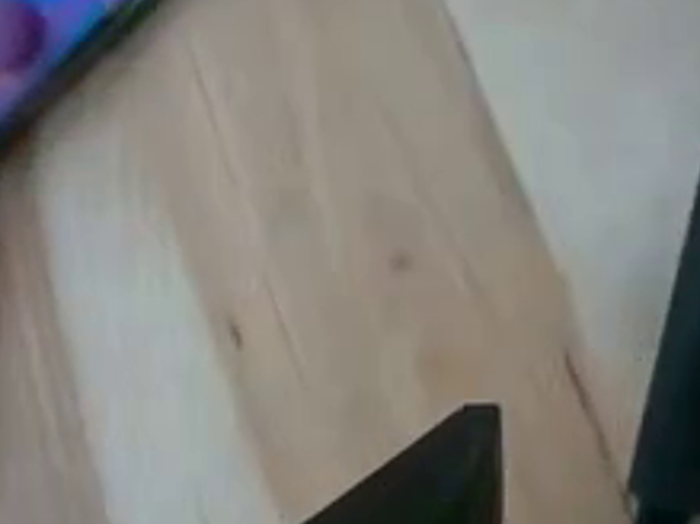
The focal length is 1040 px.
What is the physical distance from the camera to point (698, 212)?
0.362 ft

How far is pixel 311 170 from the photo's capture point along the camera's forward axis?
0.434 ft

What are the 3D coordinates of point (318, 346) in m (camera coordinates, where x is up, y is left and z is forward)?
(-0.010, 0.003, 0.130)

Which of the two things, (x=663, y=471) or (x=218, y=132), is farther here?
(x=218, y=132)

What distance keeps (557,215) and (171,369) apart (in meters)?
0.052

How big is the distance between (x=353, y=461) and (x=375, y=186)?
3.3 centimetres

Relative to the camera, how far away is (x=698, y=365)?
10.8cm

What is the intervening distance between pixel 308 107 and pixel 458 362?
37 millimetres

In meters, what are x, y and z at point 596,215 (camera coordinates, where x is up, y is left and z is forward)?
(0.006, -0.029, 0.120)

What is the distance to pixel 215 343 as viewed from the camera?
134mm

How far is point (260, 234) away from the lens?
0.134 metres

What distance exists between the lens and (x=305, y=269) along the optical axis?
0.431 feet

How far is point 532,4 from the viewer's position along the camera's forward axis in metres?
0.125

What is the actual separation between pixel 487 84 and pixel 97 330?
0.058 meters

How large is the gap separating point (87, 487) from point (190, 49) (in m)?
0.056

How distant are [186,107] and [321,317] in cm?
3.2

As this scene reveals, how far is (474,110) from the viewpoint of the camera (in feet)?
0.414

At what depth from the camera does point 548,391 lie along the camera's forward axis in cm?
12.0

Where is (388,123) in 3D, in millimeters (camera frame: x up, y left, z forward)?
(17, -5, 130)
